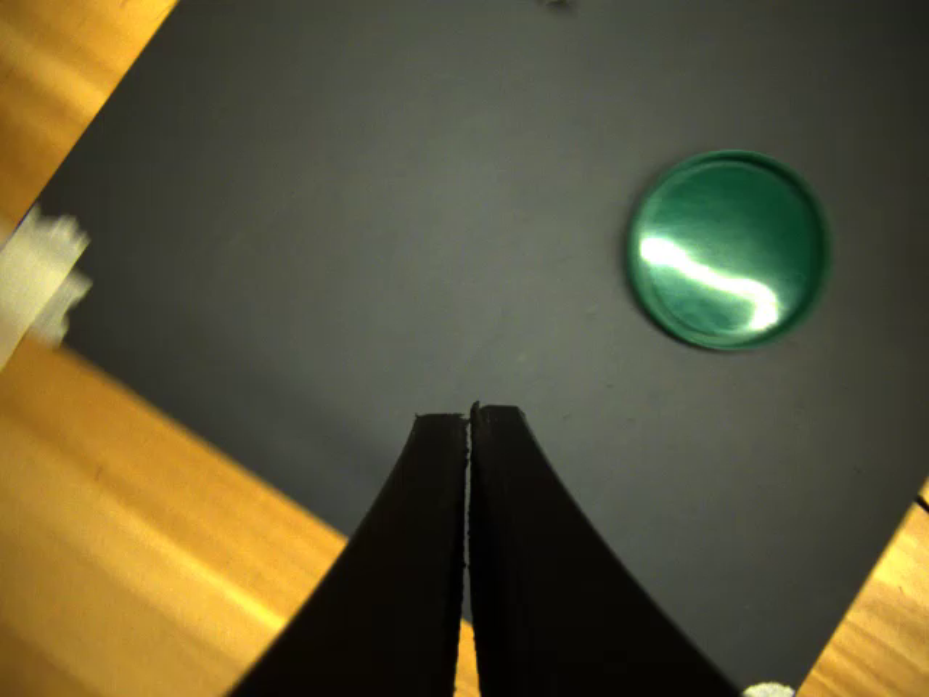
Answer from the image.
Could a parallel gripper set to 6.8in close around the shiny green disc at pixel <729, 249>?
Yes
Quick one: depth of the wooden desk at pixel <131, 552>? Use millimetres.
Approx. 329mm
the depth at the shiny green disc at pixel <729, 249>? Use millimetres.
Approx. 338mm
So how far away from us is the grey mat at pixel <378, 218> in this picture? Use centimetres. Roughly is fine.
Approx. 34cm
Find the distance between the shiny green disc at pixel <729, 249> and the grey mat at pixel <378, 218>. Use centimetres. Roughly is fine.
Approx. 13cm
